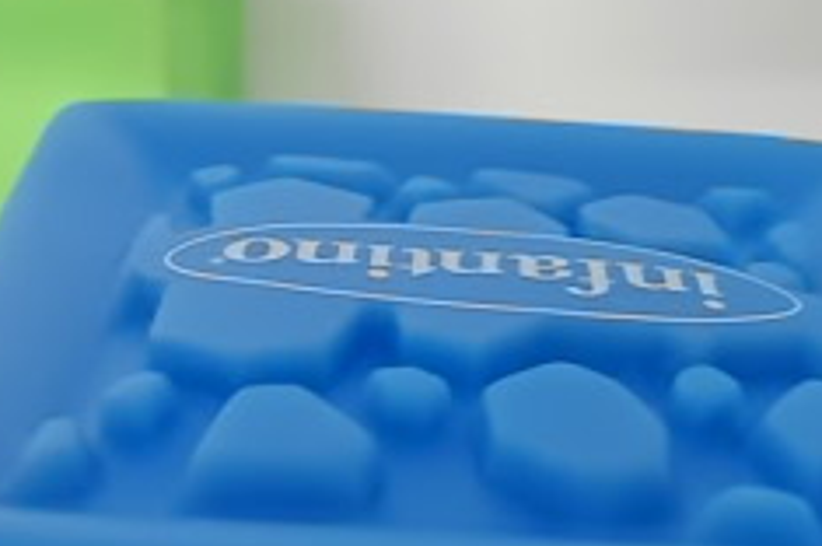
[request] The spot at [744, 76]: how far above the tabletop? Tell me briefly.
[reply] It's 0 millimetres up.
